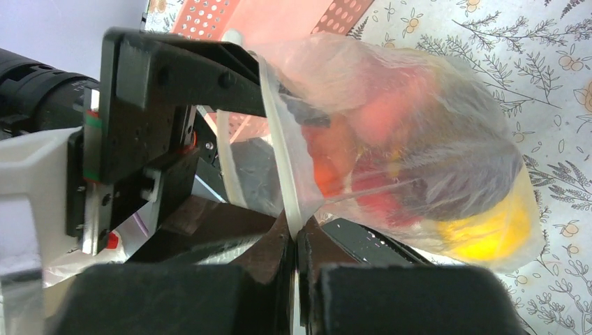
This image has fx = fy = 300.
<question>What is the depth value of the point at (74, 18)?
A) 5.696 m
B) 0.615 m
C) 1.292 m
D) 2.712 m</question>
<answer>B)</answer>
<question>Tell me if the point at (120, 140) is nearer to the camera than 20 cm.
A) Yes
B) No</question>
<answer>A)</answer>
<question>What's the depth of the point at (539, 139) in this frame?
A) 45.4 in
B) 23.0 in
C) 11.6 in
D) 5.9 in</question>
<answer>C)</answer>
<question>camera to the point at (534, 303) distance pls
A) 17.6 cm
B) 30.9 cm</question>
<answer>B)</answer>
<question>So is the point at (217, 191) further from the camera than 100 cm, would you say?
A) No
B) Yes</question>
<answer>A)</answer>
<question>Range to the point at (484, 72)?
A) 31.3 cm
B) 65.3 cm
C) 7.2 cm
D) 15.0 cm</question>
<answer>A)</answer>
